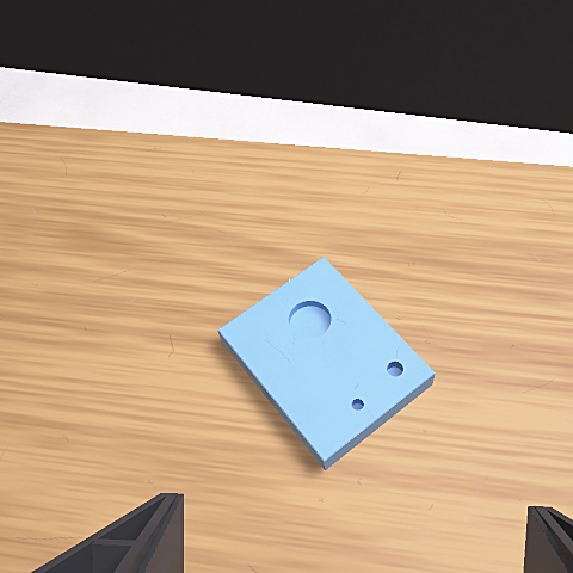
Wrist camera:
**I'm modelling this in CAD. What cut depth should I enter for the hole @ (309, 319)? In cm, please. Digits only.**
0.6

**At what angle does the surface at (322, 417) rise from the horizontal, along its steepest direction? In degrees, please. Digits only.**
0

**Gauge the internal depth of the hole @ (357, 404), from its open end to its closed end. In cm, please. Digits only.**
0.6

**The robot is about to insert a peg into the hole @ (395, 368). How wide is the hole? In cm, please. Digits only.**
0.8

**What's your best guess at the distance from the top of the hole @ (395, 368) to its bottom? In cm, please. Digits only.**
0.7

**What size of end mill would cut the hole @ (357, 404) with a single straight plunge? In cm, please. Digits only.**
0.6

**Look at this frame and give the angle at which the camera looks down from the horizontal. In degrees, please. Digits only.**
59

